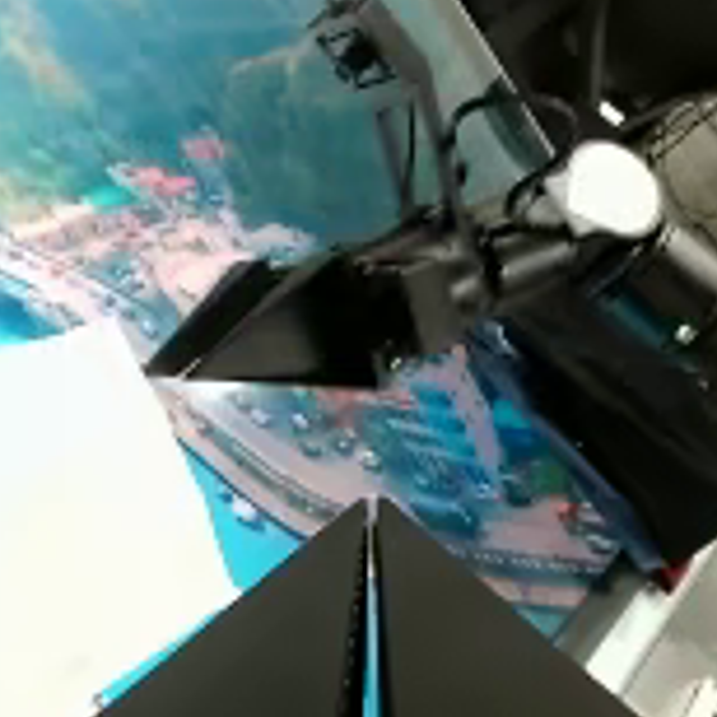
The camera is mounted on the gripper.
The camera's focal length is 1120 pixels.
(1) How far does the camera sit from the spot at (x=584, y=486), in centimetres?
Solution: About 97.6 cm.
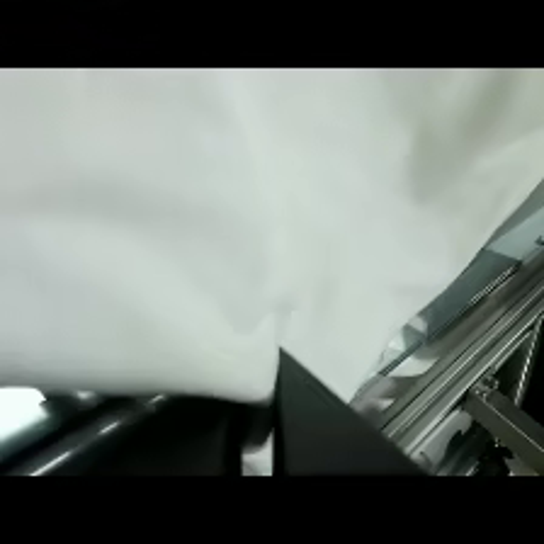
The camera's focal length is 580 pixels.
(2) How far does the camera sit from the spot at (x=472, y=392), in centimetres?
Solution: About 40.5 cm.
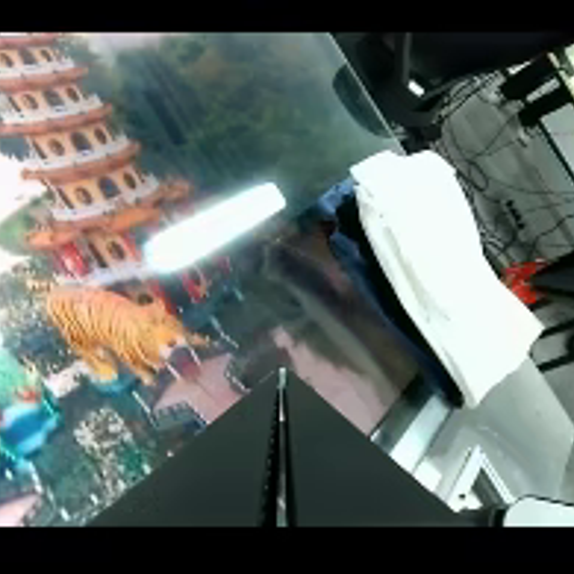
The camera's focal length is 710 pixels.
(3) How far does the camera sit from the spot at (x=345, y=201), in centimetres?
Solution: About 103.2 cm.
